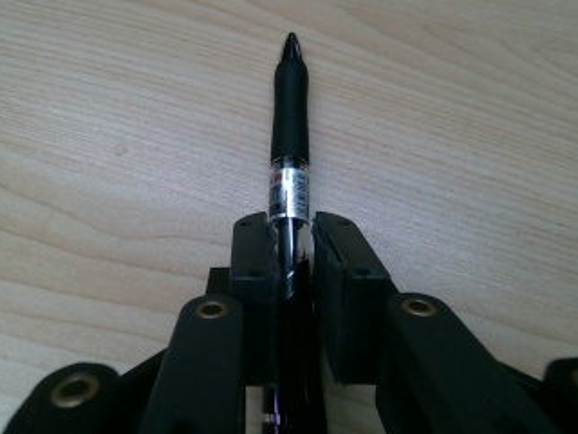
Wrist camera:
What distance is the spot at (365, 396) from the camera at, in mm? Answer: 91
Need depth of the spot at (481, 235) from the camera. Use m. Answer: 0.121
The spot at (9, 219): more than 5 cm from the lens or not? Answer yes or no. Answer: yes
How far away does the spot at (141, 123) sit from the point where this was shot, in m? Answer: 0.131
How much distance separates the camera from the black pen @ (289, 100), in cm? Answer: 11.3
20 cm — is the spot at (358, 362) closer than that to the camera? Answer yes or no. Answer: yes
